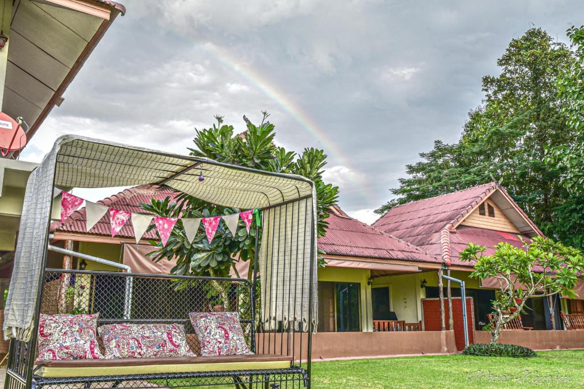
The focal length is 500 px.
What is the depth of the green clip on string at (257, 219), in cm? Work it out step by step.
Edge pixels: (255, 208), (259, 226)
True size ≈ 24.0 cm
Size in pixels = √((259 - 255)² + (226 - 208)²) = 18 px
Distance = focal length · true size / size in pixels = 500 · 24.0 / 18 = 666.7 cm
